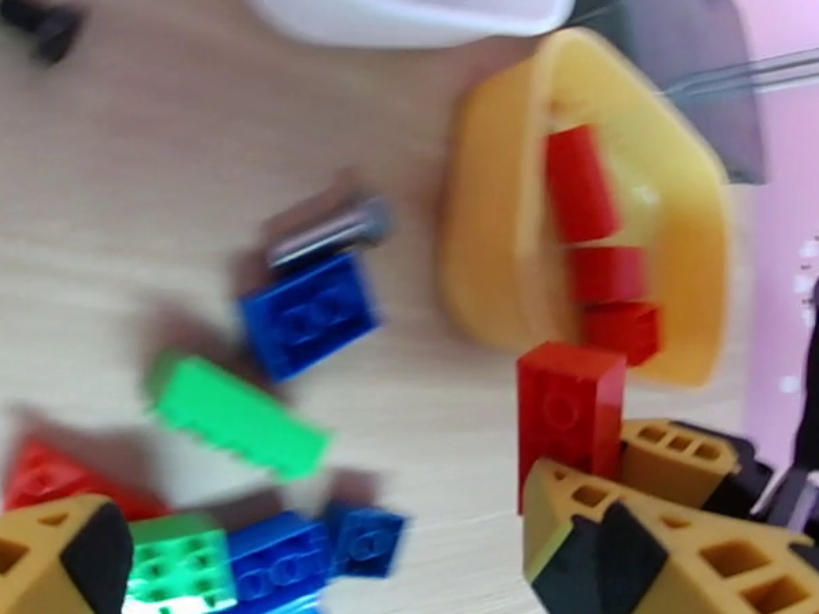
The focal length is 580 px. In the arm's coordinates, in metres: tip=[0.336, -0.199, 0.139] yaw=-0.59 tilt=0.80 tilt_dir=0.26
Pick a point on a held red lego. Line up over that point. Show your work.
Held red lego: pixel (570, 409)
Going straight down, the gripper lands at: (186, 428)
Gap right in the image ≈ 0.092 m
Gap up in the image ≈ 0.009 m
Image right, in the arm's axes = (cos(yaw), sin(yaw)) = (cos(-0.59), sin(-0.59)) = (0.831, -0.556)
Image up, in the arm's axes = (-sin(yaw), cos(yaw)) = (0.556, 0.831)
Move = gap right × image right + gap up × image up = 0.092 × (0.831, -0.556) + 0.009 × (0.556, 0.831) = (0.081, -0.044) m
New position = tip + move = (0.336, -0.199) + (0.081, -0.044) = (0.417, -0.243) m
Length of the move = √(0.081² + (-0.044)²) = 0.092 m
Lined up already (within 0.02 m)? 0.092 ≥ 0.02, so no
